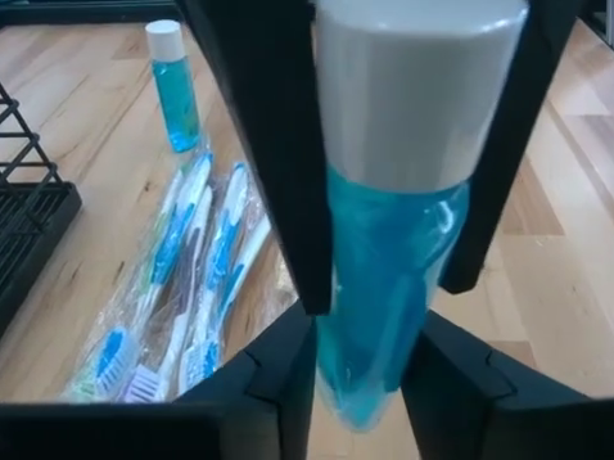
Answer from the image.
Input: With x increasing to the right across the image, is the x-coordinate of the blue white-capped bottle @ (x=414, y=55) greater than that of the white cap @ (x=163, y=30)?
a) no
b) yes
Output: b
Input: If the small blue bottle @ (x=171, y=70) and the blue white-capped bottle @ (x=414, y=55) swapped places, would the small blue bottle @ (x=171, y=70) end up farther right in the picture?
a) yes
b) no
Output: a
